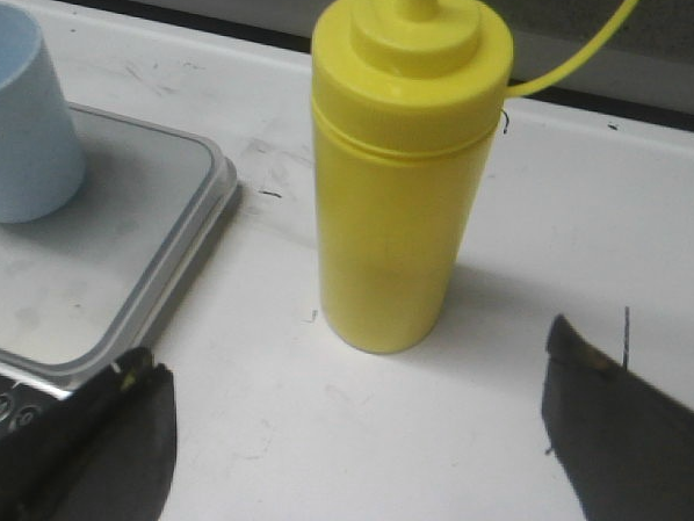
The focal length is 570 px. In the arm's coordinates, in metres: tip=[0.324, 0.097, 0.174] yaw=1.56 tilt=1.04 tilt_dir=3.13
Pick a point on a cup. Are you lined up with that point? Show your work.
Cup: pixel (30, 166)
Where the gripper would land, going straight down: below the image
Error right in the image ≈ -0.141 m
Error up in the image ≈ 0.135 m
Image right, in the arm's axes = (cos(yaw), sin(yaw)) = (cos(1.56), sin(1.56)) = (0.011, 1.000)
Image up, in the arm's axes = (-sin(yaw), cos(yaw)) = (-1.000, 0.011)
Move = error right * image right + error up * image up = -0.141 * (0.011, 1.000) + 0.135 * (-1.000, 0.011) = (-0.137, -0.140) m
Goal = tip + move = (0.324, 0.097) + (-0.137, -0.140) = (0.187, -0.043) m
Distance to move = sqrt((-0.137)^2 + (-0.140)^2) = 0.196 m
Lined up (within 0.02 m)? 0.196 >= 0.02, so no
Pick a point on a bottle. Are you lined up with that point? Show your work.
Bottle: pixel (412, 56)
Where the gripper would land, going straight down: below the image
Error right in the image ≈ 0.017 m
Error up in the image ≈ 0.085 m
Image right, in the arm's axes = (cos(yaw), sin(yaw)) = (cos(1.56), sin(1.56)) = (0.011, 1.000)
Image up, in the arm's axes = (-sin(yaw), cos(yaw)) = (-1.000, 0.011)
Move = error right * image right + error up * image up = 0.017 * (0.011, 1.000) + 0.085 * (-1.000, 0.011) = (-0.085, 0.018) m
Goal = tip + move = (0.324, 0.097) + (-0.085, 0.018) = (0.239, 0.115) m
Distance to move = sqrt((-0.085)^2 + 0.018^2) = 0.087 m
Lined up (within 0.02 m)? 0.087 >= 0.02, so no
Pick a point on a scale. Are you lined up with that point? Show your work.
Scale: pixel (74, 282)
Where the gripper would land, going straight down: below the image
Error right in the image ≈ -0.128 m
Error up in the image ≈ 0.102 m
Image right, in the arm's axes = (cos(yaw), sin(yaw)) = (cos(1.56), sin(1.56)) = (0.011, 1.000)
Image up, in the arm's axes = (-sin(yaw), cos(yaw)) = (-1.000, 0.011)
Move = error right * image right + error up * image up = -0.128 * (0.011, 1.000) + 0.102 * (-1.000, 0.011) = (-0.103, -0.127) m
Goal = tip + move = (0.324, 0.097) + (-0.103, -0.127) = (0.221, -0.030) m
Distance to move = sqrt((-0.103)^2 + (-0.127)^2) = 0.164 m
Lined up (within 0.02 m)? 0.164 >= 0.02, so no
